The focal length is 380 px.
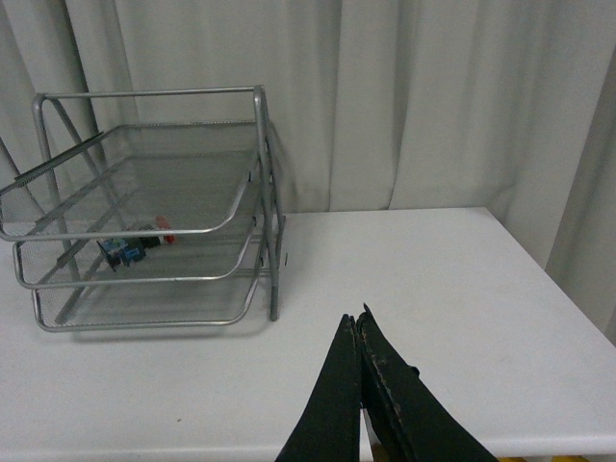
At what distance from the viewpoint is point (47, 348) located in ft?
1.51

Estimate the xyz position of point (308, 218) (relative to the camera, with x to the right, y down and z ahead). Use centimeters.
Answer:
(0.0, -3.1, 72.0)

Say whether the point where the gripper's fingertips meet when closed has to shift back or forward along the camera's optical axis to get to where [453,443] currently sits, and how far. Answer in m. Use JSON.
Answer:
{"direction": "back", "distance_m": 0.041}

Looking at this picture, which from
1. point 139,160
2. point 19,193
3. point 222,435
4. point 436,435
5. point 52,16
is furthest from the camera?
point 139,160

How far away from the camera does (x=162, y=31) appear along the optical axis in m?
0.56

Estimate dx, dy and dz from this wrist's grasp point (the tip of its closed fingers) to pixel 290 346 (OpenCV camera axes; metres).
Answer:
(-0.029, 0.108, 0.353)

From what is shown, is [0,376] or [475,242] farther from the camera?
[475,242]

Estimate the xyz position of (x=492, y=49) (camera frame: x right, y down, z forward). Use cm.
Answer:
(27.6, -27.9, 56.9)

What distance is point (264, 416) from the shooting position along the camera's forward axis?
37.5cm

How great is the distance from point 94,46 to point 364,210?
1.691 ft

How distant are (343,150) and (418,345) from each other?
0.36 m

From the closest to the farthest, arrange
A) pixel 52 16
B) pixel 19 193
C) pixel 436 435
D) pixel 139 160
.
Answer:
pixel 436 435
pixel 19 193
pixel 52 16
pixel 139 160

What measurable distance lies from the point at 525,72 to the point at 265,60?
1.335 feet

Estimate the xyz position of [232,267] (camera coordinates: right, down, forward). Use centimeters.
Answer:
(-8.2, 3.4, 41.4)

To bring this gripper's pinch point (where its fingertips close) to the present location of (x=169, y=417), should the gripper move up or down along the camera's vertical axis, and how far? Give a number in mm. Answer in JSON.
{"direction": "down", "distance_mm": 158}

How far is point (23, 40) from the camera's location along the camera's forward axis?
1.825ft

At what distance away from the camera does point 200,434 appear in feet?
1.18

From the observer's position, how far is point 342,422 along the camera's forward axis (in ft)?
0.21

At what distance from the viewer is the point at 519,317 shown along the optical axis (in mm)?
484

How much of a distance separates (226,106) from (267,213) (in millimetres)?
242

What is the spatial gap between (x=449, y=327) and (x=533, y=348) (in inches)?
3.71

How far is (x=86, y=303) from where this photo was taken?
0.53 metres

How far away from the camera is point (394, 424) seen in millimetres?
65

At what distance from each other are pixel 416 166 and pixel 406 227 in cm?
11.1

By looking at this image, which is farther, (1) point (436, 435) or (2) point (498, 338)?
(2) point (498, 338)

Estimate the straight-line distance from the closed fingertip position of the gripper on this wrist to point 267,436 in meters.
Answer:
0.31
